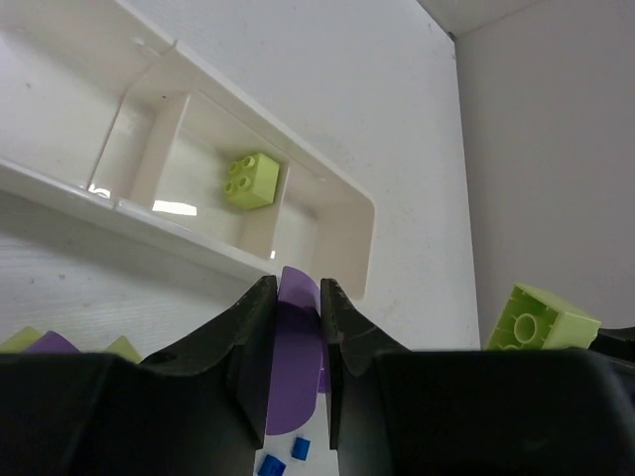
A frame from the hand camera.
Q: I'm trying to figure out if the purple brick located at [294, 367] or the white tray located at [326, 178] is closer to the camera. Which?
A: purple brick
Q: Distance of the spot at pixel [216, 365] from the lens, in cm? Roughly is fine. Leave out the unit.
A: 7
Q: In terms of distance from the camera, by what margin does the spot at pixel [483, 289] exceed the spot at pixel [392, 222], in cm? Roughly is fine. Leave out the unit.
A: 22
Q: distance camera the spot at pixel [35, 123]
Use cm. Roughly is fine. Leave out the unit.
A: 20
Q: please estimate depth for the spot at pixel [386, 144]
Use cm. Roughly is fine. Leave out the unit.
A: 48
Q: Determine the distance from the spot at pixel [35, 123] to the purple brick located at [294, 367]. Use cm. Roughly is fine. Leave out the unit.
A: 18
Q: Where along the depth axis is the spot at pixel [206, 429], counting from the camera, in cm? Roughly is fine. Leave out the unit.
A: 6
